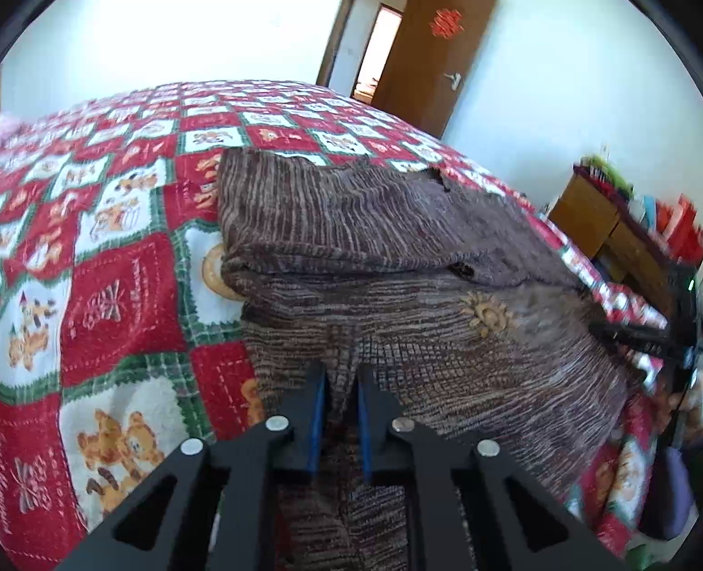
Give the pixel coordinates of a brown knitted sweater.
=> (394, 245)
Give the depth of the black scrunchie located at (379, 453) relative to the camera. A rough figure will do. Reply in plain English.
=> This photo doesn't show any black scrunchie.
